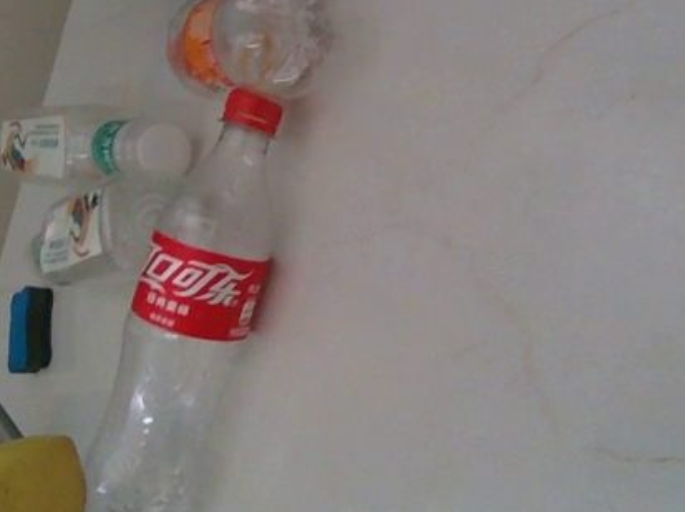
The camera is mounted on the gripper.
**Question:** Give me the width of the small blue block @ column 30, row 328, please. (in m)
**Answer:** 0.036 m

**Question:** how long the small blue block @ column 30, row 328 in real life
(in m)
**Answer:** 0.070 m

